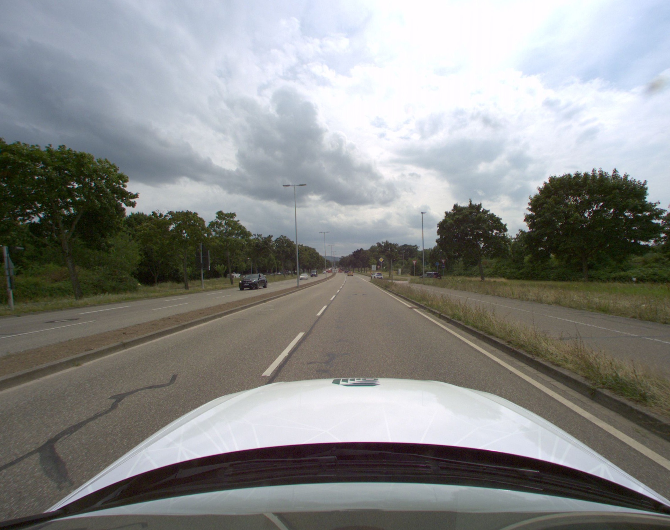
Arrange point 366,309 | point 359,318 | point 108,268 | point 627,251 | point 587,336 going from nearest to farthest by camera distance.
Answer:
point 587,336 < point 359,318 < point 366,309 < point 627,251 < point 108,268

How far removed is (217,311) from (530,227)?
35571 millimetres

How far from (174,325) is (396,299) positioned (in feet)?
36.1

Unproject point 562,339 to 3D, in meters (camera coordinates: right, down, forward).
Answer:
(3.75, 1.21, 4.37)

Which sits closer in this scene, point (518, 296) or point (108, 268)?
point (518, 296)

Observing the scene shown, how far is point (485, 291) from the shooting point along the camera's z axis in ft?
49.7

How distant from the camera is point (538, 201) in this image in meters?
30.5

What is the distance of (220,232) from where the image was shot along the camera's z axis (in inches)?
1614

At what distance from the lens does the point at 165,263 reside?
60697mm

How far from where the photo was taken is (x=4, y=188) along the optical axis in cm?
1698

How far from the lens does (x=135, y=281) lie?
107 feet

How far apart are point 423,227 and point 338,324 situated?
28439 millimetres

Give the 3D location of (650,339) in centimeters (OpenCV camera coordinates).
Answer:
(580, 135, 479)

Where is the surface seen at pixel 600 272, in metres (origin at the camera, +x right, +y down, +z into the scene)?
(50.87, 1.46, 50.84)

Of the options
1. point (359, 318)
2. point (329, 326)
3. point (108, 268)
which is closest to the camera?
point (329, 326)

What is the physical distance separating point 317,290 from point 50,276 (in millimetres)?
22767

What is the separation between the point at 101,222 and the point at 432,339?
2604cm

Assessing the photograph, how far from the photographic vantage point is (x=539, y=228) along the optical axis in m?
29.4

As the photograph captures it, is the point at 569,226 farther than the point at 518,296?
Yes

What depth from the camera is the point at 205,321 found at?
29.8 feet

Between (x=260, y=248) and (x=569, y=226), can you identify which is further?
(x=260, y=248)

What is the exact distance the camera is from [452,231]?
132 ft

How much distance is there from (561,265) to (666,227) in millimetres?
38335
